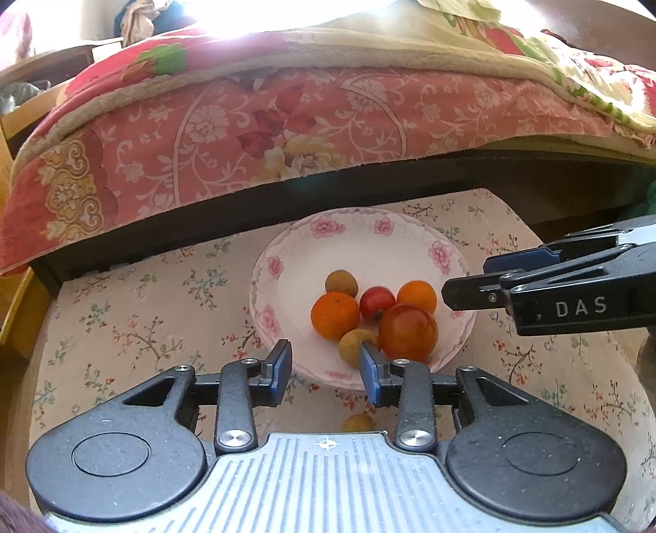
I'd like the distance from the camera to point 220,168. No need to be exact. -> 279mm
Please tell me the depth of point 389,262 as seen from the camera. No need to be exact. -> 281mm
From the camera's point of view, is point 338,495 or point 249,49 farther away? -> Point 249,49
How far would I have to move to get from point 384,411 to point 324,129 in a straight line? No need to be exact. -> 262mm
What's the camera's distance to point 384,411? No need to be exact. -> 199mm
From where this photo was taken, how far away is point 324,129? No need to be exact. -> 285mm
Camera-to-point 126,361 range? No need to be exact. -> 221mm
